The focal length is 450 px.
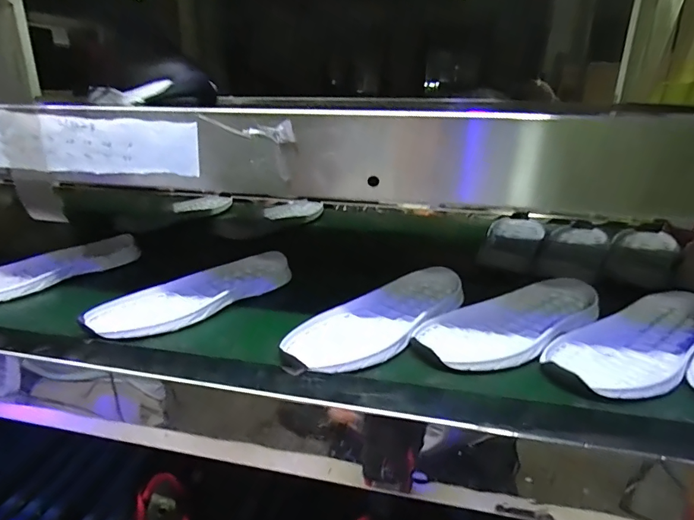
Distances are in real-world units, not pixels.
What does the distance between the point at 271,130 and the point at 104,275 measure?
403mm

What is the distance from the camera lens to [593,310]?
560 mm

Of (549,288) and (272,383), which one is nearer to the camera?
(272,383)

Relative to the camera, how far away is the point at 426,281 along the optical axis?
62.1cm

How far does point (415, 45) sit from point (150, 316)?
1180 millimetres

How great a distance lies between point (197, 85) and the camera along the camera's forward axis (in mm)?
475

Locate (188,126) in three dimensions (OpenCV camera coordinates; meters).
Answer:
(-0.153, -0.129, 0.426)

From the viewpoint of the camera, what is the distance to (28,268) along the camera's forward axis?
640 mm

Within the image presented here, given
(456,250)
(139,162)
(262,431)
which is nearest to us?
(139,162)

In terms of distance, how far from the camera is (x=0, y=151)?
49.5cm

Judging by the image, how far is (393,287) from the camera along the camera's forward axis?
1.949 feet

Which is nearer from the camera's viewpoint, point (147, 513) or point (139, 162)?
point (139, 162)

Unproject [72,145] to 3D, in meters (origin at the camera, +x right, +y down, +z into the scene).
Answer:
(-0.296, -0.123, 0.471)

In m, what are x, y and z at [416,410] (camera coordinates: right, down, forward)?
(0.057, 0.126, 0.376)

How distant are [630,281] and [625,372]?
26.9 cm

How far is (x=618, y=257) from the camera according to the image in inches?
28.27

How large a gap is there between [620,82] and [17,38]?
1.681 meters

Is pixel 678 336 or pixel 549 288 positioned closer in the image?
pixel 678 336

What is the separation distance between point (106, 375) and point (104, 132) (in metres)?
0.816

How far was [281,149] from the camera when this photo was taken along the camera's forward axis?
42.2 cm

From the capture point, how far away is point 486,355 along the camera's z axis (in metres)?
0.460

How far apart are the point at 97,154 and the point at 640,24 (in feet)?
3.392

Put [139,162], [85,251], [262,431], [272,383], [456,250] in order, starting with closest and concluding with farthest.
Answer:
1. [272,383]
2. [139,162]
3. [85,251]
4. [456,250]
5. [262,431]
